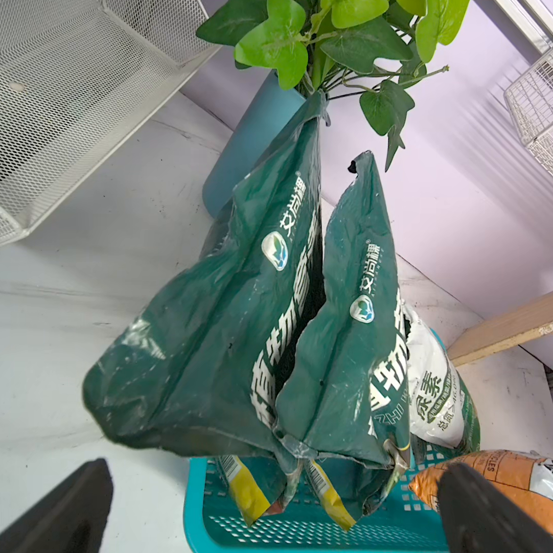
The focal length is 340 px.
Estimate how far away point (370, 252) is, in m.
0.254
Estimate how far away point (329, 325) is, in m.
0.218
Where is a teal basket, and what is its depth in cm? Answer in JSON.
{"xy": [396, 539], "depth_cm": 33.4}
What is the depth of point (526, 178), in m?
0.575
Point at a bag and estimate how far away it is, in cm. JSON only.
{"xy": [341, 405], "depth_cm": 20.6}
